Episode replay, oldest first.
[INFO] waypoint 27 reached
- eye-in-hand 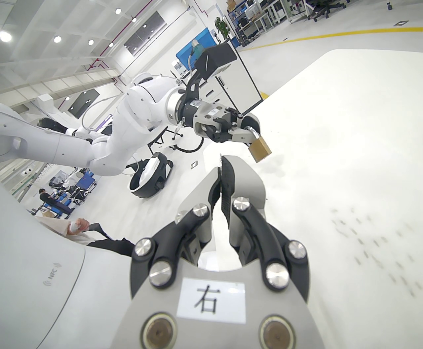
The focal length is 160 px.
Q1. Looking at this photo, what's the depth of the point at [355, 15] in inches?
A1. 86.2 inches.

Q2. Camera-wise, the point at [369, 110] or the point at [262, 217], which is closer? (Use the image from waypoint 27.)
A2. The point at [262, 217].

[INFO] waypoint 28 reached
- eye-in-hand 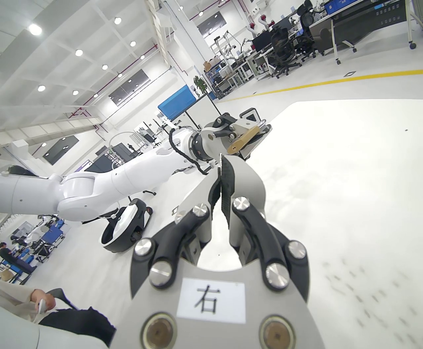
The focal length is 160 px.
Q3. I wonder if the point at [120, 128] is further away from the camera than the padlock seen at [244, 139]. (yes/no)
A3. Yes.

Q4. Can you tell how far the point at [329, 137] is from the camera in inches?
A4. 14.2 inches.

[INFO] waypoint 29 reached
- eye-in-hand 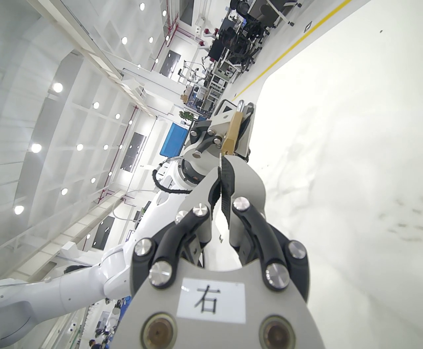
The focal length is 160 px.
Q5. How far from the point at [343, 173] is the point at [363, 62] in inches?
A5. 7.2 inches.

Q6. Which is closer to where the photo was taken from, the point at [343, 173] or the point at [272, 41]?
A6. The point at [343, 173].

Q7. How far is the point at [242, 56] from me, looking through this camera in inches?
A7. 157.1 inches.

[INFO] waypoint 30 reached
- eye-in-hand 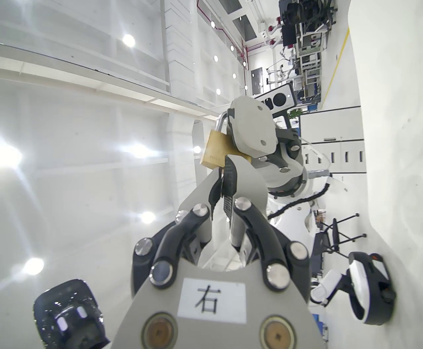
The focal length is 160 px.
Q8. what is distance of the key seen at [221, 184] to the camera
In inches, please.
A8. 4.9 inches.

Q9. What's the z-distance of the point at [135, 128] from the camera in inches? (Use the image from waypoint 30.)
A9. 123.3 inches.

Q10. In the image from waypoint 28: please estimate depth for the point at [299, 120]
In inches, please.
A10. 19.5 inches.

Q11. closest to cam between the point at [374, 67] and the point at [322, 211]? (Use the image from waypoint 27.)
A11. The point at [322, 211].

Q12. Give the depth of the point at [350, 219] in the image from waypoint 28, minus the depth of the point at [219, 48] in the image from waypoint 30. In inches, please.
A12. -214.2 inches.

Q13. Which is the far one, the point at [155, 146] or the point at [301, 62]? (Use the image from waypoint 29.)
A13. The point at [155, 146].

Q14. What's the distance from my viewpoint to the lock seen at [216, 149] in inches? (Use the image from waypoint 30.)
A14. 5.8 inches.

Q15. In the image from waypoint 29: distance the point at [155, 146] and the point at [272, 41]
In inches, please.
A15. 193.1 inches.

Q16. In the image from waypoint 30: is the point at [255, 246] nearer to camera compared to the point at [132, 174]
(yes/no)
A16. Yes.

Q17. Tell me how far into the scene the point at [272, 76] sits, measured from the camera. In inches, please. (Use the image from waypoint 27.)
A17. 101.3 inches.

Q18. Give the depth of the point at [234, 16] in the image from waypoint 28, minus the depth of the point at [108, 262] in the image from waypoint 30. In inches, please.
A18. 115.6 inches.

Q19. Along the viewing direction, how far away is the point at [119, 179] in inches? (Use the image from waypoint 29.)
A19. 236.5 inches.

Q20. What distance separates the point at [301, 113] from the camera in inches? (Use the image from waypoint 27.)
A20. 16.1 inches.

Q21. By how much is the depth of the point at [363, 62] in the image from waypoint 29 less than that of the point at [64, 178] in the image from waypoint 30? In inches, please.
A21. 74.6 inches.

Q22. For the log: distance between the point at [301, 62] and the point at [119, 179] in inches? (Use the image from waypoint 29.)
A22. 269.8 inches.

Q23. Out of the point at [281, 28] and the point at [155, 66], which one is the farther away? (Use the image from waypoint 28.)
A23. The point at [155, 66].

